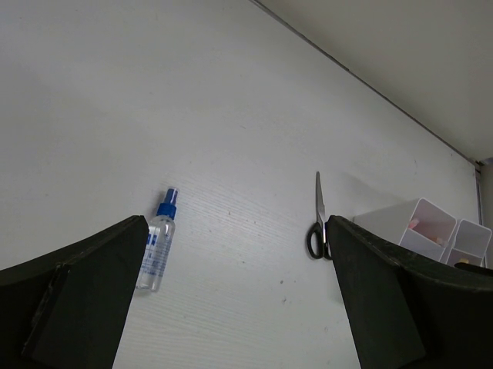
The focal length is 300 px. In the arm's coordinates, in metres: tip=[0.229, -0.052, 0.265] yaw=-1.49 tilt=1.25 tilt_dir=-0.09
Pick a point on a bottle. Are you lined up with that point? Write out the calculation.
Bottle: pixel (162, 224)
Spot straight below the gripper: (149, 260)
Gap right in the picture ≈ 0.012 m
Gap up in the picture ≈ 0.044 m
Picture right, in the arm's axes = (cos(yaw), sin(yaw)) = (cos(-1.49), sin(-1.49)) = (0.081, -0.997)
Picture up, in the arm's axes = (-sin(yaw), cos(yaw)) = (0.997, 0.081)
Move = gap right × picture right + gap up × picture up = 0.012 × (0.081, -0.997) + 0.044 × (0.997, 0.081) = (0.045, -0.008) m
Target = tip + move = (0.229, -0.052) + (0.045, -0.008) = (0.274, -0.060) m
Length of the move = √(0.045² + (-0.008)²) = 0.046 m
Lined up (within 0.02 m)? 0.046 ≥ 0.02, so no
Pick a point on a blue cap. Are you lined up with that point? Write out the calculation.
Blue cap: pixel (166, 209)
Spot straight below the gripper: (149, 260)
Gap right in the picture ≈ 0.015 m
Gap up in the picture ≈ 0.063 m
Picture right, in the arm's axes = (cos(yaw), sin(yaw)) = (cos(-1.49), sin(-1.49)) = (0.081, -0.997)
Picture up, in the arm's axes = (-sin(yaw), cos(yaw)) = (0.997, 0.081)
Move = gap right × picture right + gap up × picture up = 0.015 × (0.081, -0.997) + 0.063 × (0.997, 0.081) = (0.064, -0.010) m
Target = tip + move = (0.229, -0.052) + (0.064, -0.010) = (0.293, -0.062) m
Length of the move = √(0.064² + (-0.010)²) = 0.065 m
Lined up (within 0.02 m)? 0.065 ≥ 0.02, so no
